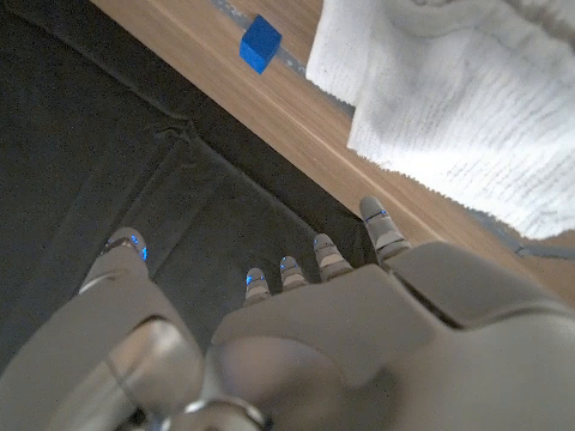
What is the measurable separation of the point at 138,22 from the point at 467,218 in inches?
23.07

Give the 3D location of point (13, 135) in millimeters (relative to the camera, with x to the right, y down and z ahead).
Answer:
(-500, -134, 432)

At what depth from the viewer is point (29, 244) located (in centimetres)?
42.7

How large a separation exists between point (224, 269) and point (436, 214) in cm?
32.6

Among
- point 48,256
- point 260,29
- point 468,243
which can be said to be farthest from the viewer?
point 48,256

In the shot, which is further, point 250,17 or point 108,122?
point 108,122

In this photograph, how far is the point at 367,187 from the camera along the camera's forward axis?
42.1cm

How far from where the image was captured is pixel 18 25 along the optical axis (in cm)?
43.9

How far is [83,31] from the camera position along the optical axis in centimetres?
44.9

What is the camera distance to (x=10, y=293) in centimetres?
42.1

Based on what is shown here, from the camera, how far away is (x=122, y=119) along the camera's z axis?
1.480 ft

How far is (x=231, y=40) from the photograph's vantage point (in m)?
0.318

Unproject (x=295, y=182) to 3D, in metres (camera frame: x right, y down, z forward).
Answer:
(0.011, -0.054, 0.489)

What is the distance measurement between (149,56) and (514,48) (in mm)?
513

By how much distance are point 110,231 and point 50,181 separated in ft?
0.457

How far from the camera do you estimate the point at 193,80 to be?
46.9cm

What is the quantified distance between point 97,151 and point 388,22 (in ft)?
1.590

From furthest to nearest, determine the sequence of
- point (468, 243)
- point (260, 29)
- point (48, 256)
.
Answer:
point (48, 256), point (468, 243), point (260, 29)

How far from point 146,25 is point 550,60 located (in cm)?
53.8

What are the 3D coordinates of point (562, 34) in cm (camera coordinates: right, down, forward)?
(11.7, -7.2, 13.3)

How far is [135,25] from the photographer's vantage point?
48.6 cm

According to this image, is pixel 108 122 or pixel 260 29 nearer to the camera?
pixel 260 29

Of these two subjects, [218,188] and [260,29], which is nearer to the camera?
[260,29]
